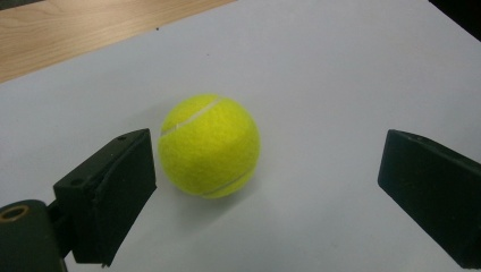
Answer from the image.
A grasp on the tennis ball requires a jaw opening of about 59 mm.
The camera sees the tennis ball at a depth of 132 mm.
